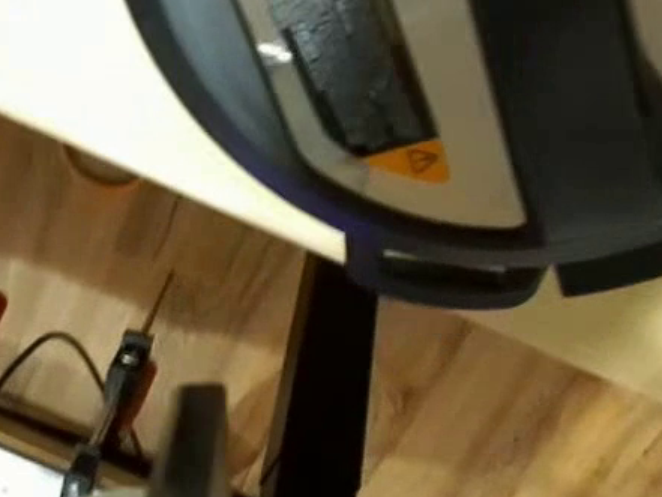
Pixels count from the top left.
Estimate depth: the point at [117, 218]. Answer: 5.4 feet
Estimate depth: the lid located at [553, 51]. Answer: 1.0 feet
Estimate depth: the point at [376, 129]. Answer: 1.2 feet
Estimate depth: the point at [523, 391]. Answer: 5.6 feet
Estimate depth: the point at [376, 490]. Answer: 6.1 feet
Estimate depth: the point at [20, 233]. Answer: 5.5 feet
